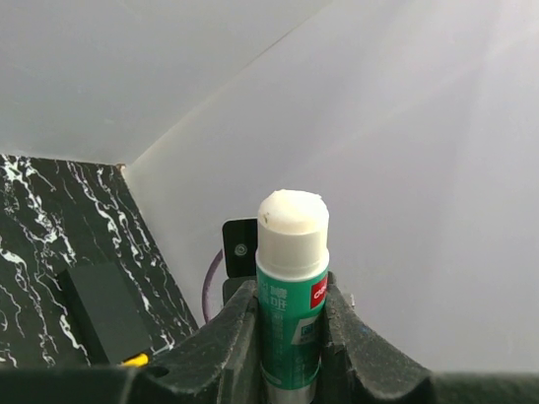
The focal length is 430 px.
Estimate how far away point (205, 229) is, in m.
0.904
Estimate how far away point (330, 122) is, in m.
0.796
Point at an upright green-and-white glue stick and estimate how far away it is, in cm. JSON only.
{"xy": [292, 250], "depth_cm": 10.6}
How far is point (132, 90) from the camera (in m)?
0.722
